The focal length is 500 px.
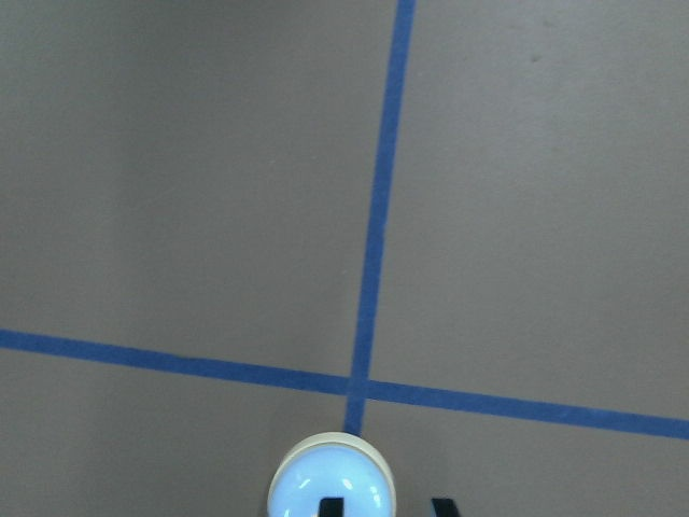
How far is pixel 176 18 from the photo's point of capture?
0.279m

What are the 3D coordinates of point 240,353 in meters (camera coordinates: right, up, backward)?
(-0.056, -0.052, -0.266)

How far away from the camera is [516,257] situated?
262 millimetres

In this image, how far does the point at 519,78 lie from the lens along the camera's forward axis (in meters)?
0.268

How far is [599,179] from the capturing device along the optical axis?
0.861 ft

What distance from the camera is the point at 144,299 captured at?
27.0cm

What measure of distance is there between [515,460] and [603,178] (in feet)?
0.507

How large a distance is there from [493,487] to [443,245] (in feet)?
0.417

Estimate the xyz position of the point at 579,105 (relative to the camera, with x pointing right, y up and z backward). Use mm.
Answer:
(126, 81, -265)

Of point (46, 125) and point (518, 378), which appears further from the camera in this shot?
point (46, 125)

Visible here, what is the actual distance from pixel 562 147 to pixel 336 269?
0.137 meters

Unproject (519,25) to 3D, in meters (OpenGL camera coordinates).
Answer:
(0.095, 0.126, -0.270)

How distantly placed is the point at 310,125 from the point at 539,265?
0.144 meters

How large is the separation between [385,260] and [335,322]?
0.043m

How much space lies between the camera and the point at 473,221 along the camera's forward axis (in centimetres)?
26.4

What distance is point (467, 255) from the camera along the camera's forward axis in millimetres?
263

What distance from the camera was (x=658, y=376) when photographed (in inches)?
10.04

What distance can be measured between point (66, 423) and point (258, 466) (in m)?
0.108

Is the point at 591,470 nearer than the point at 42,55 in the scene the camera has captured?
Yes

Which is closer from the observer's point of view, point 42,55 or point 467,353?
point 467,353

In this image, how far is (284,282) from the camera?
0.876 feet
